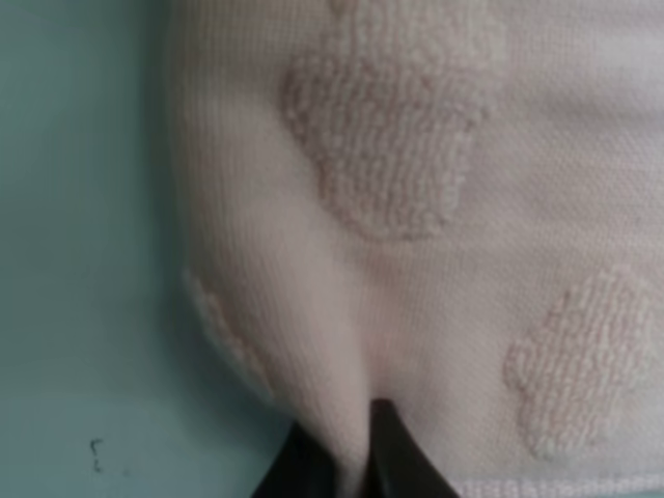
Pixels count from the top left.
Q: Please report the distance between the lens and the pink towel at 436,260. Round it.
A: Close to 4 inches.
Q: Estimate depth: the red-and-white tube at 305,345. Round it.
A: I can't tell, because I don't see any red-and-white tube.
